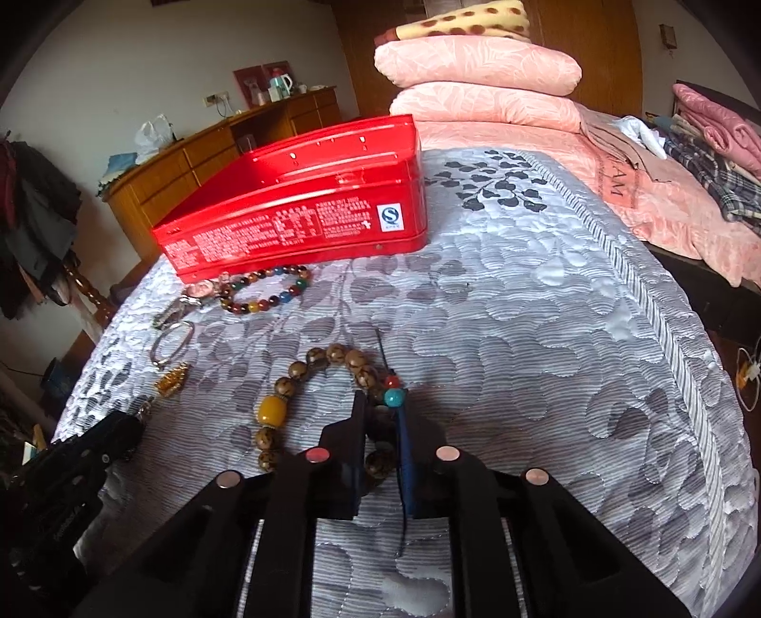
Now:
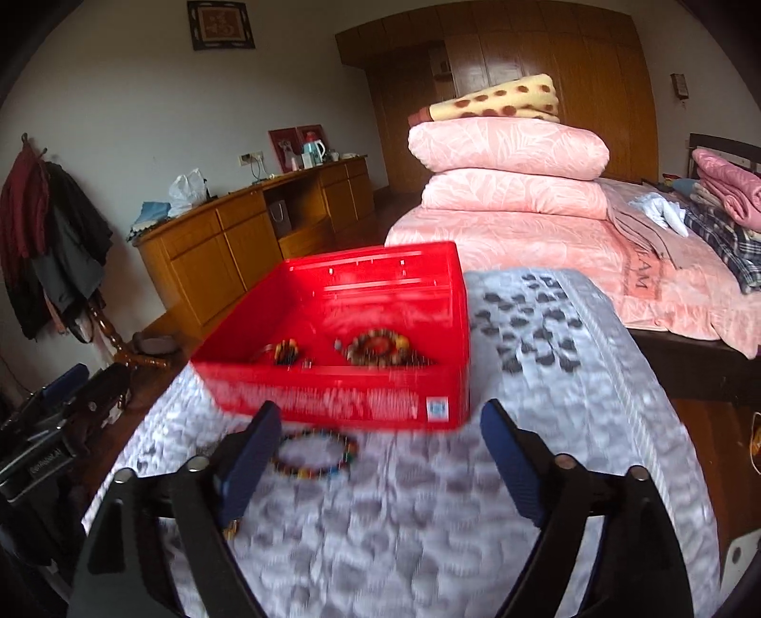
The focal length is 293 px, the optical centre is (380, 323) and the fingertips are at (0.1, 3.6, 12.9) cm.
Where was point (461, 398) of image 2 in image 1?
[415, 208]
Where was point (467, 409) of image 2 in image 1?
[424, 225]
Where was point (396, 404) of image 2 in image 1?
[348, 216]
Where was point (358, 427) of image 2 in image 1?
[313, 261]
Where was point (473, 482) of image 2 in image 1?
[438, 293]
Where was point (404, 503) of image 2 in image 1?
[360, 316]
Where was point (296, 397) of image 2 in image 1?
[248, 233]
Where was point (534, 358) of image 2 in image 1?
[497, 199]
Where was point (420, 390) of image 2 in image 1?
[370, 198]
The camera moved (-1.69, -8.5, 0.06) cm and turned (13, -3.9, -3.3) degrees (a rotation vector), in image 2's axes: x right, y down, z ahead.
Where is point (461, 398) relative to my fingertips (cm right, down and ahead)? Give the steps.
In image 1: (415, 208)
Lens distortion: too large to triangulate
Depth ≈ 18.9 cm
Right of the camera ≈ 5.5 cm
Down from the camera ≈ 5.1 cm
Offset = (right, down, depth) - fingertips = (5.5, 5.1, 18.9) - (0.1, 3.6, 12.9) = (5.4, 1.5, 6.0) cm
If I closed now, would that point be between the fingertips? no
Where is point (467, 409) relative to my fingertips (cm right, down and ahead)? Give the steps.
In image 1: (424, 225)
Lens distortion: too large to triangulate
Depth ≈ 20.4 cm
Right of the camera ≈ 6.4 cm
Down from the camera ≈ 6.3 cm
Offset = (right, down, depth) - fingertips = (6.4, 6.3, 20.4) - (0.1, 3.6, 12.9) = (6.3, 2.7, 7.5) cm
If I closed now, would that point be between the fingertips? no
